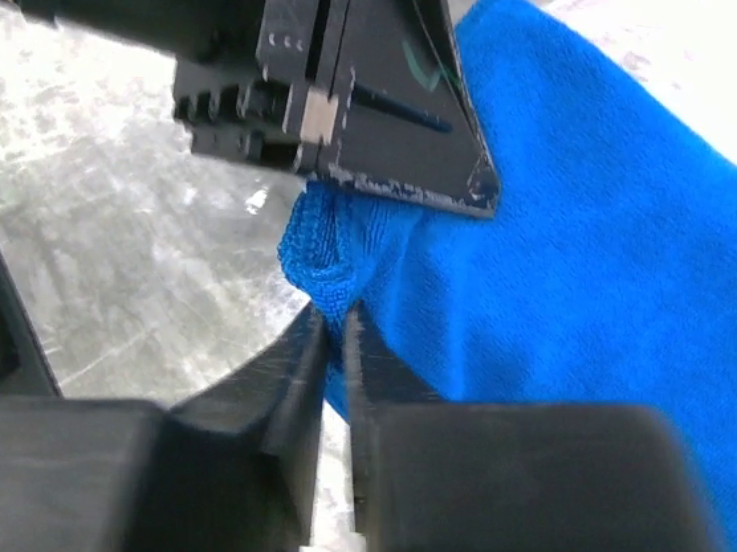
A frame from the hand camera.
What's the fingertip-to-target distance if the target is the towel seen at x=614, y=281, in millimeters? 98 mm.
